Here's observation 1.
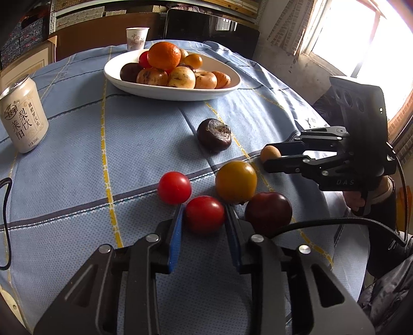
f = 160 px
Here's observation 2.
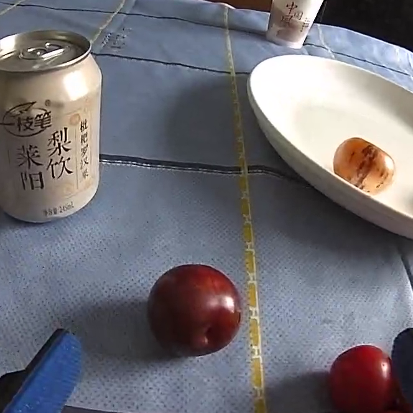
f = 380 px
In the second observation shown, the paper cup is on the right.
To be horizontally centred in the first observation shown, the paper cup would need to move right.
